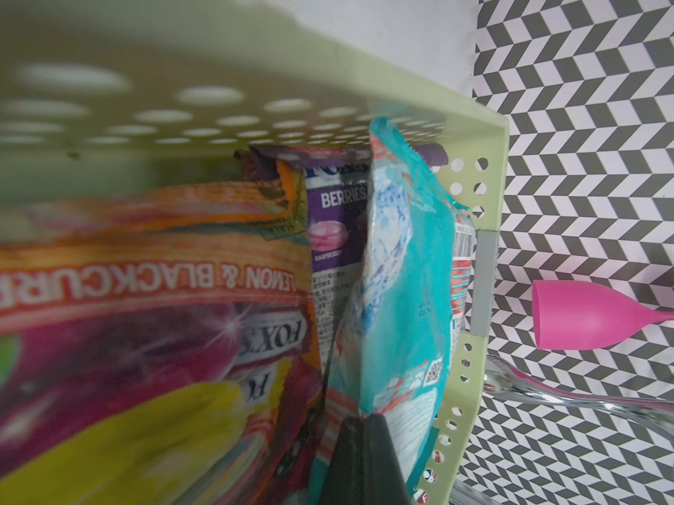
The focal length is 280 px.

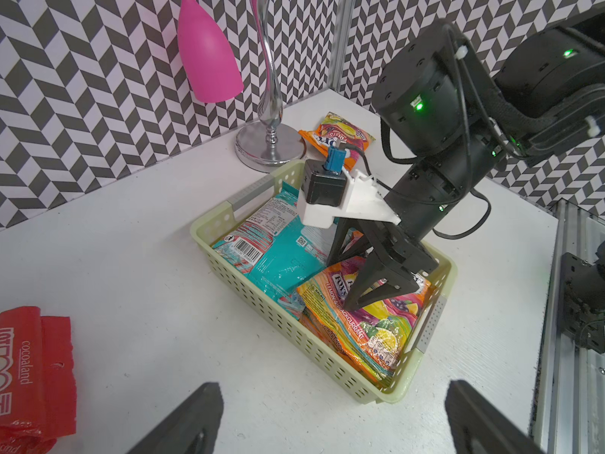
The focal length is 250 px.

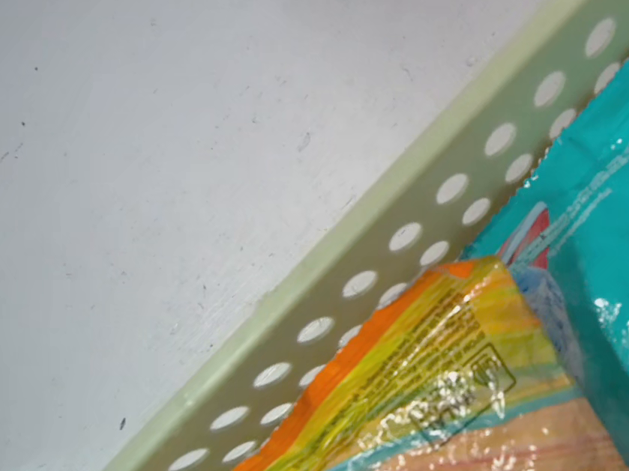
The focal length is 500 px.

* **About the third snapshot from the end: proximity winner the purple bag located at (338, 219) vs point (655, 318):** The purple bag located at (338, 219)
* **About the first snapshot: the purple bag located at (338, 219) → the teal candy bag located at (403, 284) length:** 3 centimetres
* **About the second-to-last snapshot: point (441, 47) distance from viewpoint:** 17 centimetres
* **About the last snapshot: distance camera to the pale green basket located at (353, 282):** 12 centimetres
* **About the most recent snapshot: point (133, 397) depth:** 25 centimetres
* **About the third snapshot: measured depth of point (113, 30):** 30 centimetres
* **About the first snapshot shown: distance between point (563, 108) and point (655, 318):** 24 centimetres
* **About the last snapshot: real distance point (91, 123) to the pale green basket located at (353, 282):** 22 centimetres
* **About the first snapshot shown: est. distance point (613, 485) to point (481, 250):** 49 centimetres
